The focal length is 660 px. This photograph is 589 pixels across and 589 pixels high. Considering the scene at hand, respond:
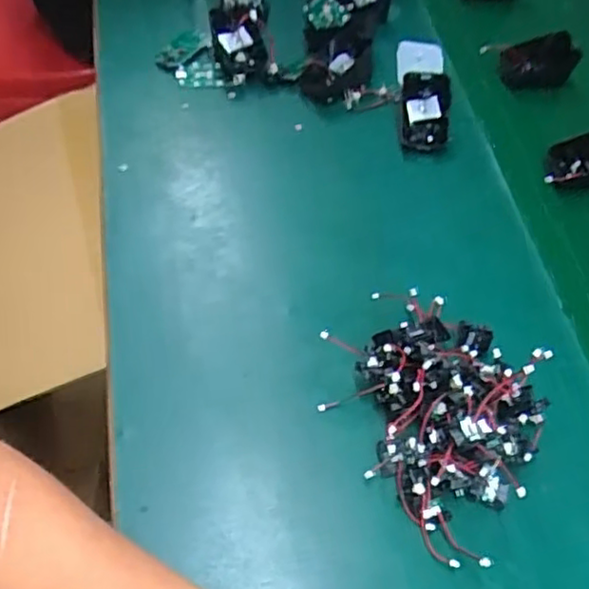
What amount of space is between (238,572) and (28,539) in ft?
0.413

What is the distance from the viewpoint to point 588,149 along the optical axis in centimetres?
58.9

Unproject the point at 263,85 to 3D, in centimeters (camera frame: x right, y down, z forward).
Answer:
(-2.9, -19.5, 63.1)

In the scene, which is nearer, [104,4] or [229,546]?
[229,546]

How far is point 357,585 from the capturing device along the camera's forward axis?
1.294 ft

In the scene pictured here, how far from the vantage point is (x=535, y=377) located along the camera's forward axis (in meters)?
0.474

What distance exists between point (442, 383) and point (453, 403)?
15 mm

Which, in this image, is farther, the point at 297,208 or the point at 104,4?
the point at 104,4

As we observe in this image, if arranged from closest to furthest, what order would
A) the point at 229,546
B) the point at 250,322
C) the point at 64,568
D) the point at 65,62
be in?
the point at 64,568, the point at 229,546, the point at 250,322, the point at 65,62

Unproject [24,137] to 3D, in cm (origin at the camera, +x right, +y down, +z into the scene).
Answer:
(-29.5, -17.1, 72.3)

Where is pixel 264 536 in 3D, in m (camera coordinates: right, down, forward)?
(-0.019, 0.153, 0.407)

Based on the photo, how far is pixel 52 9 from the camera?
3.096ft

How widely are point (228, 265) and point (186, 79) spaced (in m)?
0.221

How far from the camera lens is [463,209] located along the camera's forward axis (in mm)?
556

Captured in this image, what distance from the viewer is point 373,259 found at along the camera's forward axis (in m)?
0.524

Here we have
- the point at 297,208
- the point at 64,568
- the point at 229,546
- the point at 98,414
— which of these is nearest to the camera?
the point at 64,568

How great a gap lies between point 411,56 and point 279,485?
0.451 m

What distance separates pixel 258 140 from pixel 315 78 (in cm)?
9.3

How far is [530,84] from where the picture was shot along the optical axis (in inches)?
25.49

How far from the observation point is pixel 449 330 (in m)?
0.479

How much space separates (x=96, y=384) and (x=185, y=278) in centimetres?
36.2

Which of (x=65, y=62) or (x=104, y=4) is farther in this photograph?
(x=65, y=62)

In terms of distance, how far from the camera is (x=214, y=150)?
0.577 meters
